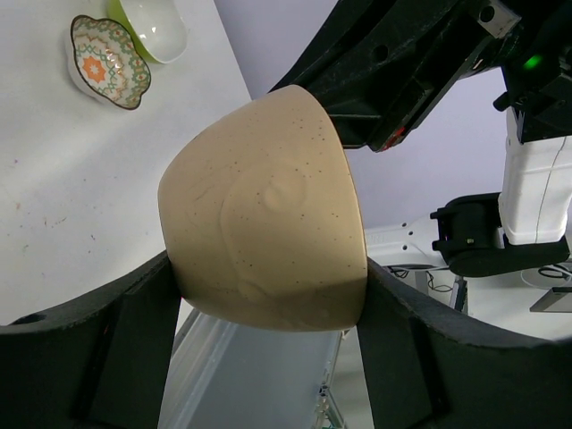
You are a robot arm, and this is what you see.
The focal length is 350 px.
The width across the bowl at pixel (105, 67) works out to 0.095 m.
From the lens, the bowl at pixel (105, 67) is about 0.407 m away.
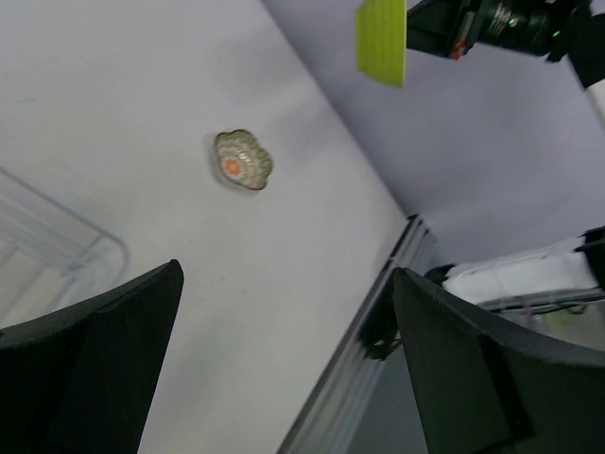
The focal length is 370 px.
The width across the small scalloped patterned bowl at pixel (244, 163) works out to 0.099 m.
From the lens, the small scalloped patterned bowl at pixel (244, 163) is about 0.585 m away.
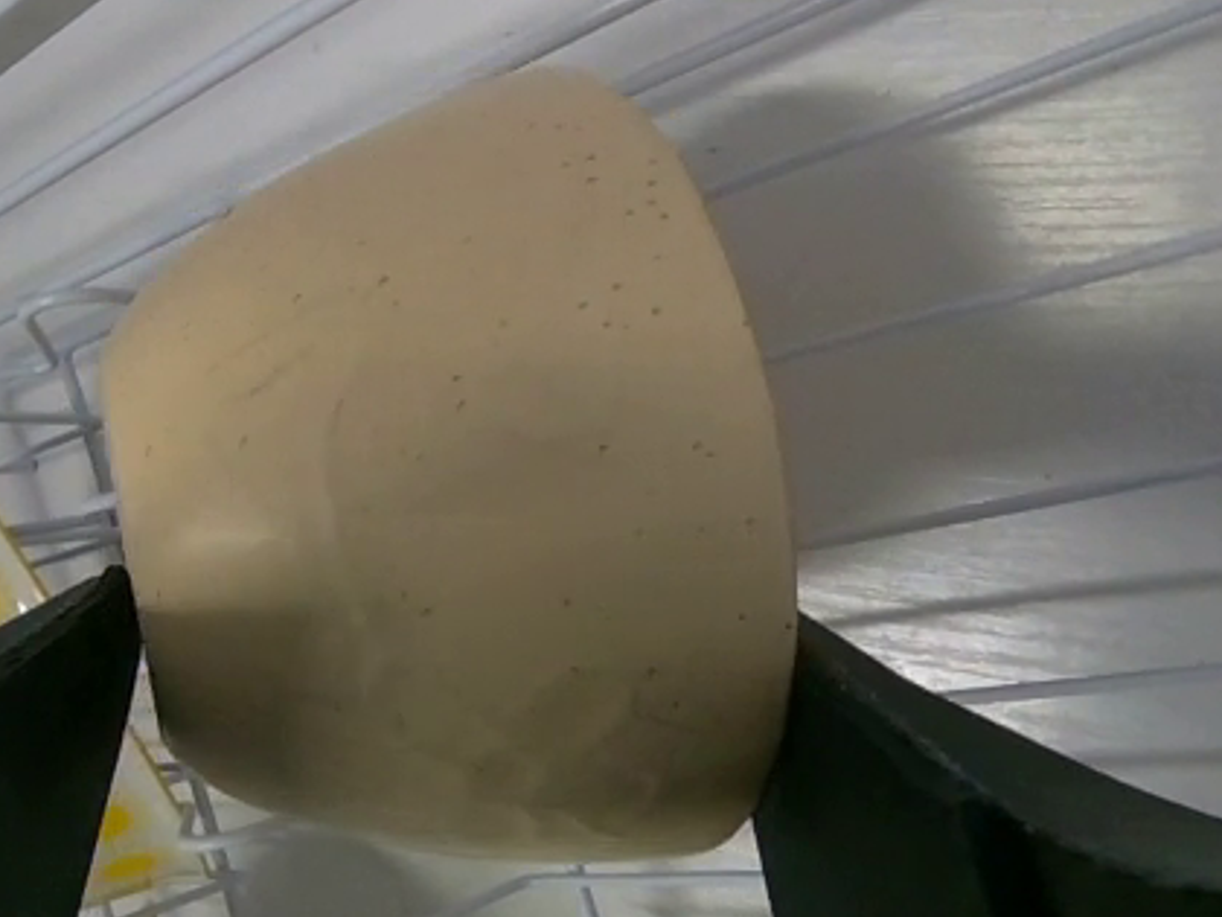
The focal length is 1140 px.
The width across the round tan bowl at pixel (440, 417) works out to 0.067 m.
From the lens, the round tan bowl at pixel (440, 417) is about 0.105 m away.
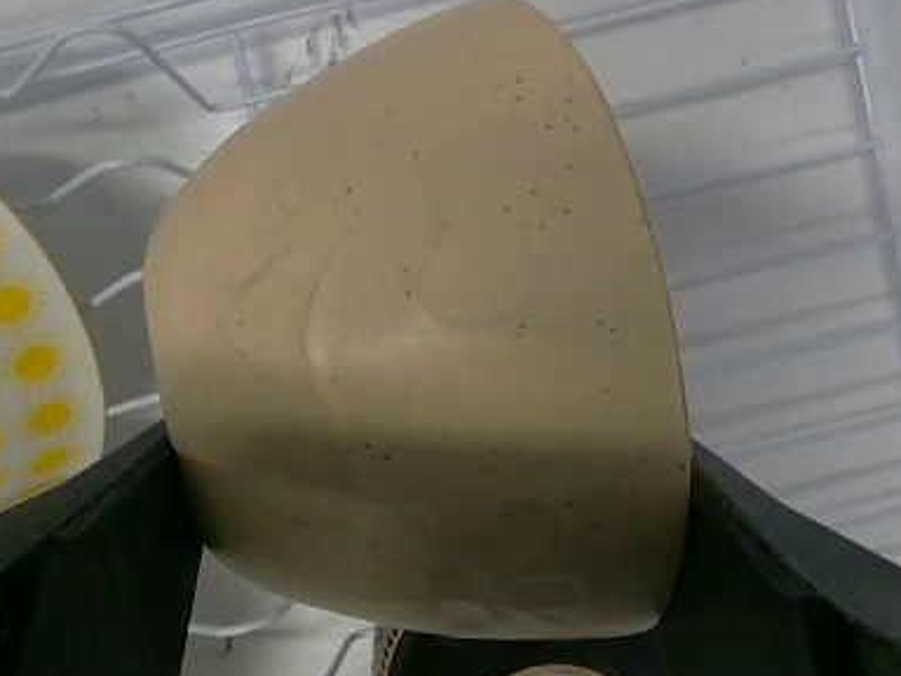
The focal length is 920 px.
The width across the tan bowl at pixel (414, 339) works out to 0.067 m.
From the lens, the tan bowl at pixel (414, 339) is about 0.110 m away.
